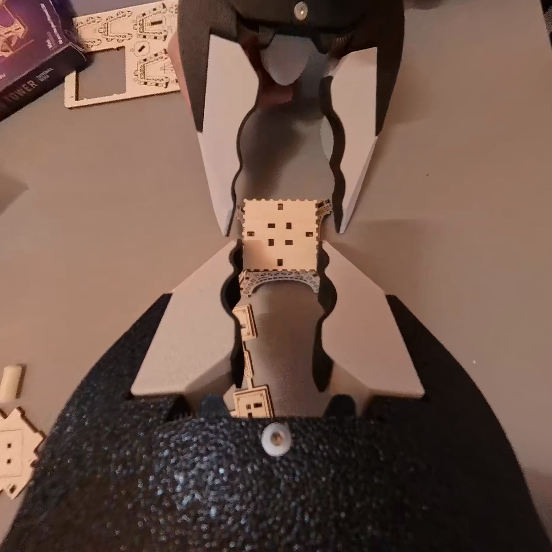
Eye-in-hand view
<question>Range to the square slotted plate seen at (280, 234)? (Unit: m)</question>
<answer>about 0.152 m</answer>
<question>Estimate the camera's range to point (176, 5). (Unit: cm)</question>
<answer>about 21.4 cm</answer>
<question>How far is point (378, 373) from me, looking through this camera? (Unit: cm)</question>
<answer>about 6.7 cm</answer>
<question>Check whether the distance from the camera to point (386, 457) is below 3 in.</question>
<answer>yes</answer>
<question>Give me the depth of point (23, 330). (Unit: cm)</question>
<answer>about 20.3 cm</answer>
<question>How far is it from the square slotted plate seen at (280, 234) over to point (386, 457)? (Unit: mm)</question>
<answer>about 121 mm</answer>
